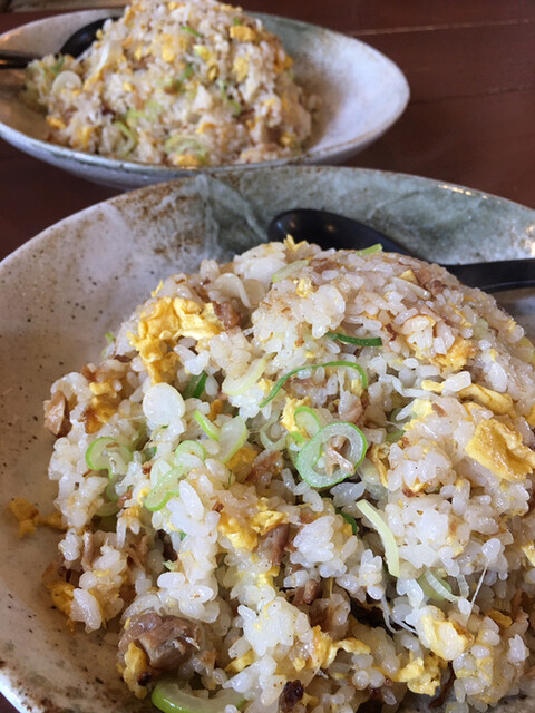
### What does the browned meat bit located at (162, 638) measure across? Use cm.
About 1.3 centimeters

